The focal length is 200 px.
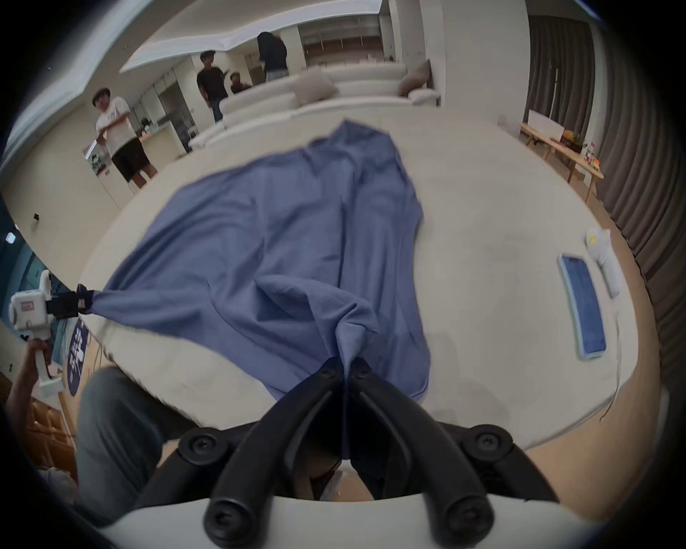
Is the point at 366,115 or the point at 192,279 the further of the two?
the point at 366,115

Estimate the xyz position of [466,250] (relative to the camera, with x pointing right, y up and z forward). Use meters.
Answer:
(0.147, 0.030, 0.214)

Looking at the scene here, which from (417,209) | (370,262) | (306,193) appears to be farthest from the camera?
(306,193)

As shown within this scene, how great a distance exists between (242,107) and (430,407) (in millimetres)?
3062

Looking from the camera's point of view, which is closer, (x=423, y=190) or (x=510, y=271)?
(x=510, y=271)

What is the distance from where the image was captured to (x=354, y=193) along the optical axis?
0.935ft

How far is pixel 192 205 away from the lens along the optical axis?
12.93 inches

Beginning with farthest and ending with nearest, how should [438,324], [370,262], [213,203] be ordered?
[213,203]
[370,262]
[438,324]

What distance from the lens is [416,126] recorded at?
18.48 inches

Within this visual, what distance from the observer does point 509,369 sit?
0.445ft

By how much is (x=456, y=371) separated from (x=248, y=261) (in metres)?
0.250

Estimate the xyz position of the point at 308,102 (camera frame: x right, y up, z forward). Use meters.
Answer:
(-0.356, 1.813, 1.617)

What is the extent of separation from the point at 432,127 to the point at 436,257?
1.650 feet

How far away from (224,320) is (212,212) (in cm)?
25.1

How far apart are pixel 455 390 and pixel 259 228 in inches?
10.95

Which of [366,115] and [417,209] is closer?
[417,209]

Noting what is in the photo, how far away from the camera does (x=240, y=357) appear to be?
0.524ft

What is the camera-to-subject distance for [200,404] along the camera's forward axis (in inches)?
6.29

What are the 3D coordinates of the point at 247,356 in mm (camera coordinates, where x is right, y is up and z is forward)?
(-85, -73, 160)

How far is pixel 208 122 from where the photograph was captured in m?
3.210

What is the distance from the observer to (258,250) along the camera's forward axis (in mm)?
237

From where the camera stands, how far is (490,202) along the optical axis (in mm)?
253

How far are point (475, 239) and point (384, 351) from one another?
180 millimetres
